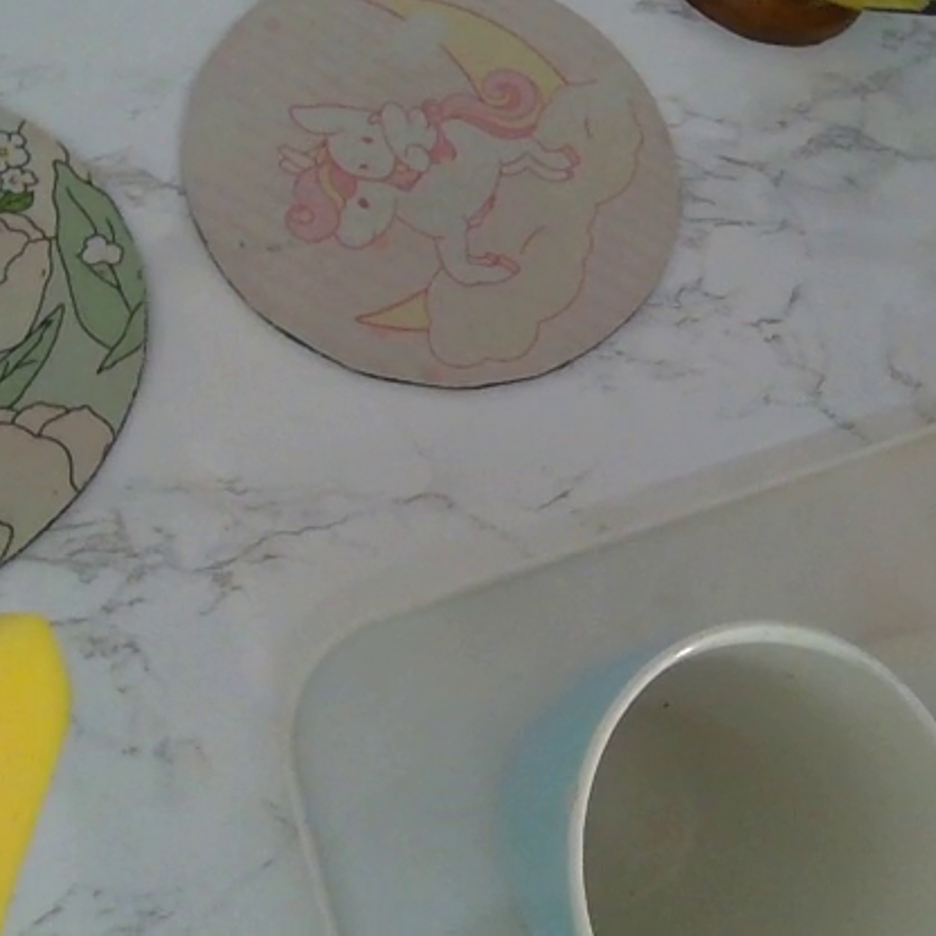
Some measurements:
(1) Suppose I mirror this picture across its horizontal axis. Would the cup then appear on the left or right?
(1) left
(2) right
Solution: (2)
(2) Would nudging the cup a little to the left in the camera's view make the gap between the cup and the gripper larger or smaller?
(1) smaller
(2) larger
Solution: (1)
